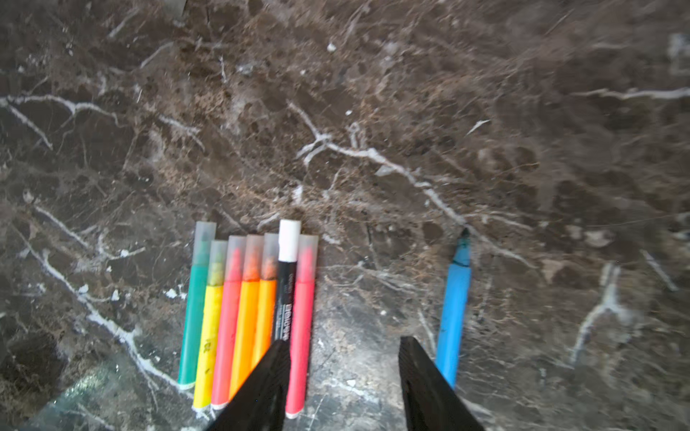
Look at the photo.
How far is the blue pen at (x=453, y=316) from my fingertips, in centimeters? About 10.8 centimeters straight-line.
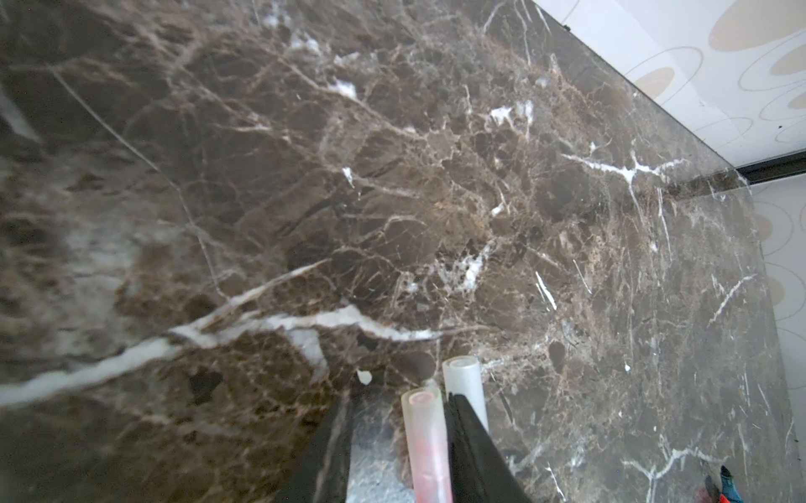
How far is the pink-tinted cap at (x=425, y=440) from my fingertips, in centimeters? About 2.0 centimeters straight-line.
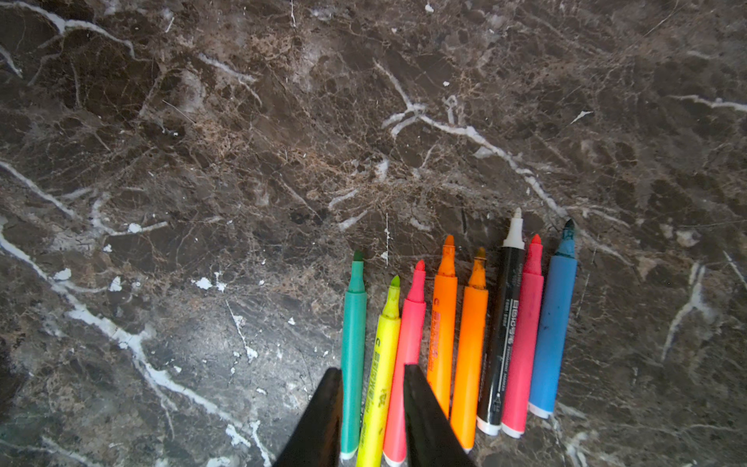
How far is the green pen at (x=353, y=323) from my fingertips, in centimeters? About 7.8 centimeters straight-line.
